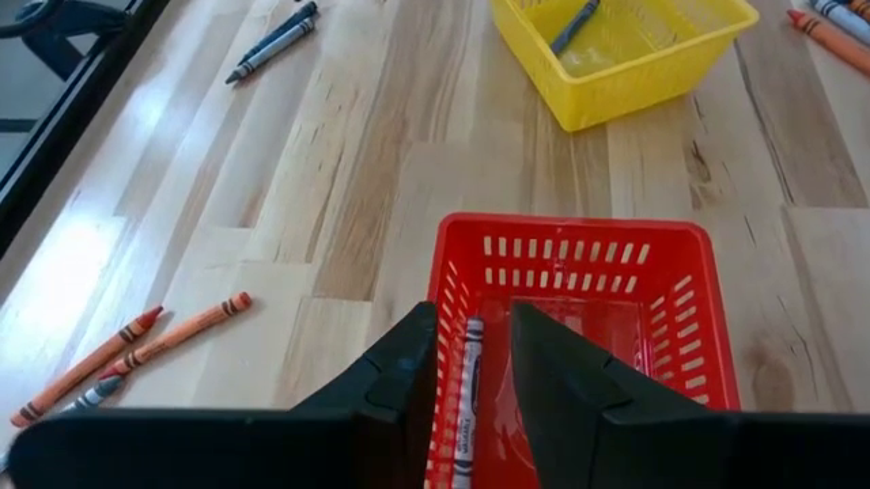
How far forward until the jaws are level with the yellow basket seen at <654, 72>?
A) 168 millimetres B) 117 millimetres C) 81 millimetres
A

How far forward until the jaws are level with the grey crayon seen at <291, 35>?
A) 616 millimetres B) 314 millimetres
B

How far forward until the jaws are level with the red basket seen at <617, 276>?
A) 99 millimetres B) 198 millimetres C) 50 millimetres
A

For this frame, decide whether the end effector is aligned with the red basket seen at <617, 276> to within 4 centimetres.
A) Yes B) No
B

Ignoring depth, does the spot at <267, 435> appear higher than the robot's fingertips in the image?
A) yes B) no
B

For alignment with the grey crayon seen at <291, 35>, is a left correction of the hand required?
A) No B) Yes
B

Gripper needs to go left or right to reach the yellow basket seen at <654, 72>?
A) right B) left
A

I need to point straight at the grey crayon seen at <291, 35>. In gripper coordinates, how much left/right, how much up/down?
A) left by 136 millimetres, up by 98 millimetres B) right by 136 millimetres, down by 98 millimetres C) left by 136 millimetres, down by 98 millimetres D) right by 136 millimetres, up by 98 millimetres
A

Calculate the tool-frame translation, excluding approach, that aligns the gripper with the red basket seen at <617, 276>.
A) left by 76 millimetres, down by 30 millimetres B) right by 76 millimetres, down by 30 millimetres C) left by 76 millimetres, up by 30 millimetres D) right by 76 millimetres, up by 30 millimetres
B

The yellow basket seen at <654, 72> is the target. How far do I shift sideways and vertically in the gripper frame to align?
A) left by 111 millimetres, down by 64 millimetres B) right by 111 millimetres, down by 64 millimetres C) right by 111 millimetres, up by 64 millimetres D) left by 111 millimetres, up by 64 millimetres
C

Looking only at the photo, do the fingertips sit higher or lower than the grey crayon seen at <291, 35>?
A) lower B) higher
A

